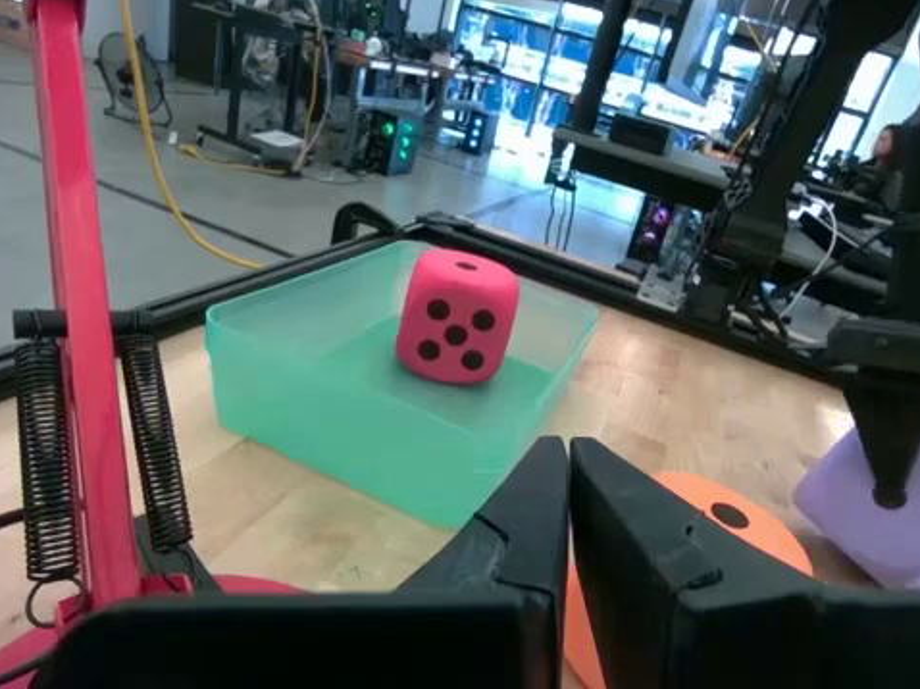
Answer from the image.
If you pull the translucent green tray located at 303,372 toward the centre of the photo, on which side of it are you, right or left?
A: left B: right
B: right

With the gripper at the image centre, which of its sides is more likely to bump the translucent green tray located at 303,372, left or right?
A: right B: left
B: left

